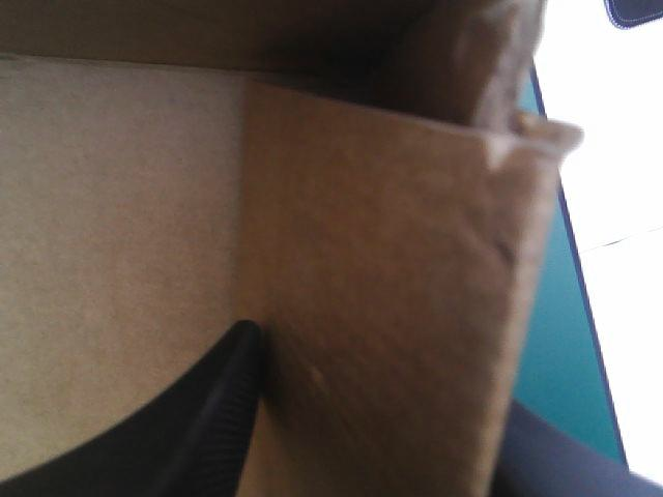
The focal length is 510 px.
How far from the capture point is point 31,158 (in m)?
0.18

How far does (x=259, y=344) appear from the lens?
11.6 centimetres

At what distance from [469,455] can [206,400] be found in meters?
0.04

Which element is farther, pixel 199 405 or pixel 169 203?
pixel 169 203

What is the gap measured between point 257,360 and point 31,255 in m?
0.12

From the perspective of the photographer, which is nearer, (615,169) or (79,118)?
(79,118)

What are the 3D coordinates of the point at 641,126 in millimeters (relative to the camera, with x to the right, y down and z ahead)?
(170, -53, 282)

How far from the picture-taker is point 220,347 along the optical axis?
0.336 feet

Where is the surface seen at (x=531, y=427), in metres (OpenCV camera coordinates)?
(0.030, 0.031, 0.078)

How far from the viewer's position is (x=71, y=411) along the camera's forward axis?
0.19 metres

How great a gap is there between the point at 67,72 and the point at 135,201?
4.9 cm

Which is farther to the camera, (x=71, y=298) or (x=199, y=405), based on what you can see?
(x=71, y=298)

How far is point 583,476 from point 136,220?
16.1cm

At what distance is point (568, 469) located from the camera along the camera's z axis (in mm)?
66

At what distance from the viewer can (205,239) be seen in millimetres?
186

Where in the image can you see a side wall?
(394,312)

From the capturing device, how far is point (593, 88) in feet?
0.91

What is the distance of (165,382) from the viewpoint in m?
0.19
